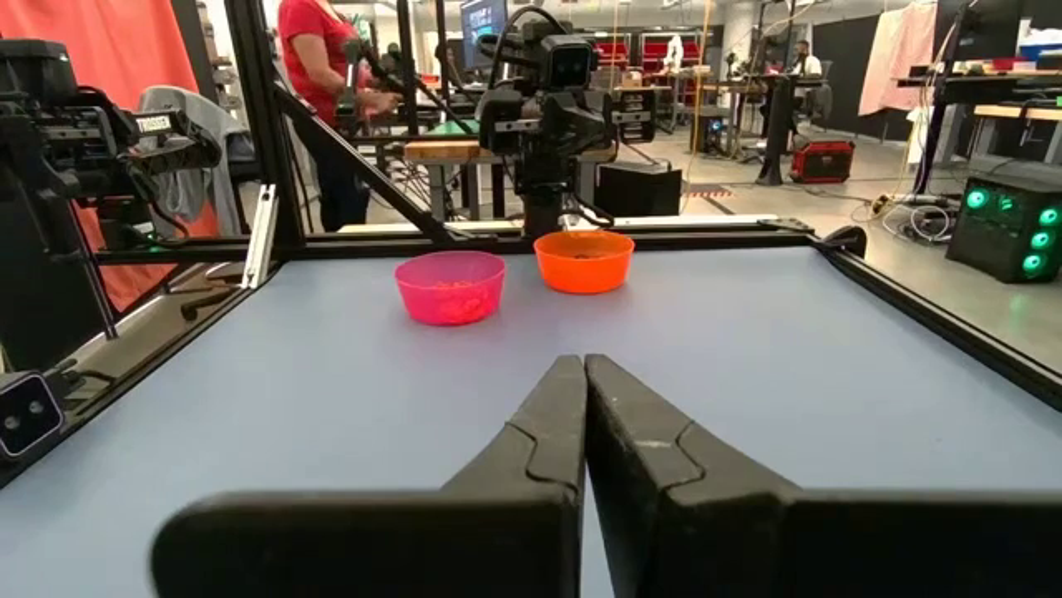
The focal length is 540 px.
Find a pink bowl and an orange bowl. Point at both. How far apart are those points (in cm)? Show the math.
Pink bowl: at (455, 296), depth ≈ 52.8 cm
Orange bowl: at (573, 266), depth ≈ 59.2 cm
Gap in the image plane ≈ 12.5 cm
Depth gap = 59.2 − 52.8 = 6.4 cm
Straight-line distance = √(gap in the image plane² + depth gap²) = √(12.5² + 6.4²) = 14.0 cm
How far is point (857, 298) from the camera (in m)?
0.570
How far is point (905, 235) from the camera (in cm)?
353.0
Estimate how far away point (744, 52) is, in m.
4.811
